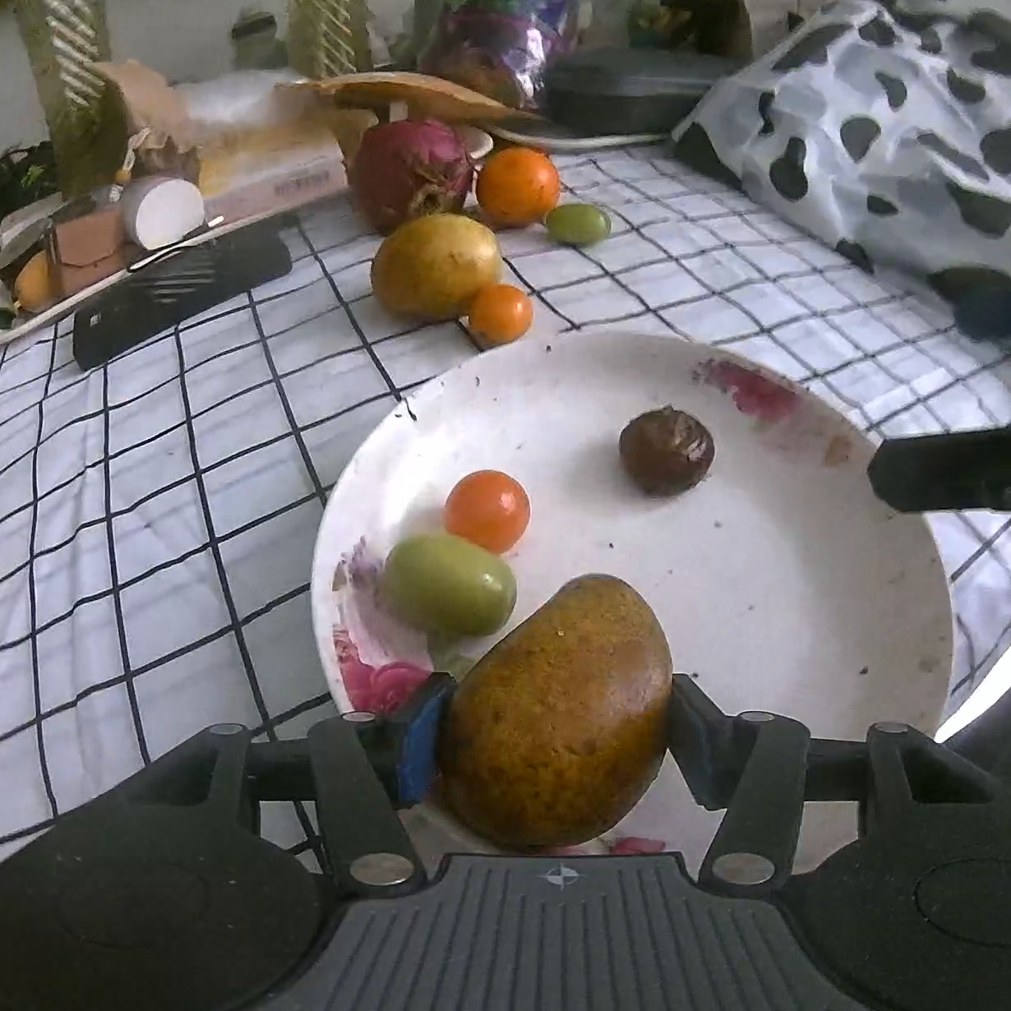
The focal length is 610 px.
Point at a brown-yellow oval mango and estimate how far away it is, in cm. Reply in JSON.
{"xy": [556, 715], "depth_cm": 12.1}
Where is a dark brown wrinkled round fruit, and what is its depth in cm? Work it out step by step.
Position in the image: (665, 453)
Edges: (647, 412), (687, 490)
Size in pixels = sqrt((687 - 647)^2 + (490 - 412)^2) = 88 px
Real size ≈ 3.2 cm
Depth = focal length * real size / size in pixels = 610 * 3.2 / 88 = 22.2 cm
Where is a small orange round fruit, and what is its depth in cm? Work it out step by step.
Position in the image: (487, 510)
Edges: (451, 491), (527, 527)
Size in pixels = sqrt((527 - 451)^2 + (527 - 491)^2) = 84 px
Real size ≈ 2.7 cm
Depth = focal length * real size / size in pixels = 610 * 2.7 / 84 = 19.6 cm
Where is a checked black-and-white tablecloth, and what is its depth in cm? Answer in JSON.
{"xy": [113, 492], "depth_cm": 21.8}
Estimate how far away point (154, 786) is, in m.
0.07
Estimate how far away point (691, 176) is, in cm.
42.3
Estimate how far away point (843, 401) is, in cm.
27.0
